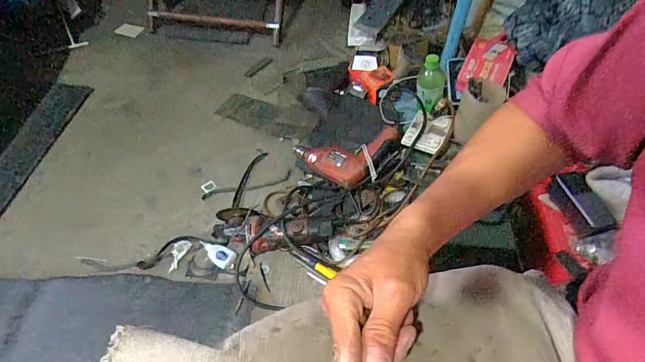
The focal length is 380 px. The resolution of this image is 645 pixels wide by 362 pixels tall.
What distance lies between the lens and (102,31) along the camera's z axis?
1056mm

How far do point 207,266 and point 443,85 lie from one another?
648 millimetres

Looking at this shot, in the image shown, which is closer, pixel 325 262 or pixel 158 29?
pixel 325 262

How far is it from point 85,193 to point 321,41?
732 mm

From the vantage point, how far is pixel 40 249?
30.78 inches

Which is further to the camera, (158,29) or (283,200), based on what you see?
(158,29)

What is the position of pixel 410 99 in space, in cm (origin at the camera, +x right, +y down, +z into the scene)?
(22.2, -20.7, 95.5)

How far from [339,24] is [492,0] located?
0.400 metres

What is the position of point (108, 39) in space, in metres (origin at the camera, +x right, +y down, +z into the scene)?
(-0.632, -0.419, 1.116)

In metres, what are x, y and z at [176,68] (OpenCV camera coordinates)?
(-0.437, -0.337, 1.131)

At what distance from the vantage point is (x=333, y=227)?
0.795m

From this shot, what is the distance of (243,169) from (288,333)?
713 millimetres

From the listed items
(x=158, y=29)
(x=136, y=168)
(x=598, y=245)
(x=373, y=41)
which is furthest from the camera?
(x=158, y=29)

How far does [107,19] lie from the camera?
41.62 inches

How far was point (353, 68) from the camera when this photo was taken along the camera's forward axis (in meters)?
1.022

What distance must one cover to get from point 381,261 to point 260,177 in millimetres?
675

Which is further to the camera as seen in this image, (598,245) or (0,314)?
(0,314)

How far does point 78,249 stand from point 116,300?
0.488 feet

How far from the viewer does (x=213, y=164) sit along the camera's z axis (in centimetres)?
97.6

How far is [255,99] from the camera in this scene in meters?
1.095

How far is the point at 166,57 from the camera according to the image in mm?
1185

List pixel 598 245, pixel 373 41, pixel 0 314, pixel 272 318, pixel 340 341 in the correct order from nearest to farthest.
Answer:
pixel 340 341 < pixel 272 318 < pixel 598 245 < pixel 0 314 < pixel 373 41

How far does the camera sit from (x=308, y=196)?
89.0 cm
